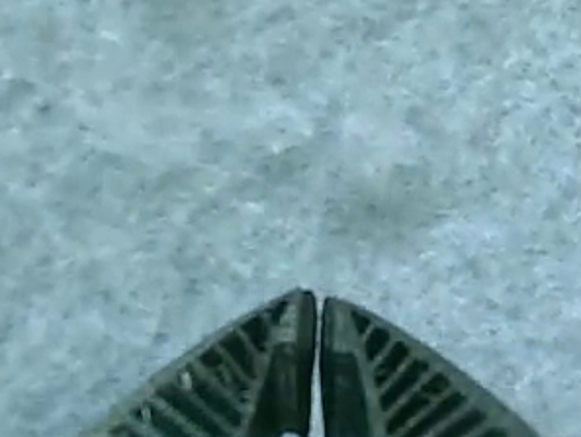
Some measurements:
Please report the distance between the lens and point column 552, row 418.
(A) 21.5 centimeters
(B) 14.1 centimeters
B
Where along the depth axis is point column 568, row 93, counting from the camera?
(A) 15.2 centimeters
(B) 31.7 centimeters
(C) 66.3 centimeters
A
How far off is point column 102, row 110 from whoever took this picture?
(A) 26.5 centimeters
(B) 42.8 centimeters
(C) 16.4 centimeters
C
camera to point column 427, row 194 distance pls
(A) 7.6 centimeters
(B) 30.2 centimeters
(C) 15.2 centimeters
(D) 3.8 centimeters
C
What's the z-distance of point column 137, row 314 from the camera?
(A) 15.6 centimeters
(B) 7.2 centimeters
(C) 33.7 centimeters
A
Point column 531, row 308 closer than point column 378, row 394?
(A) No
(B) Yes
A
Give an estimate of the distance between point column 568, row 93 and point column 378, row 394.
(A) 7.4 centimeters
(B) 4.0 centimeters
(C) 1.1 centimeters
(D) 2.1 centimeters
A
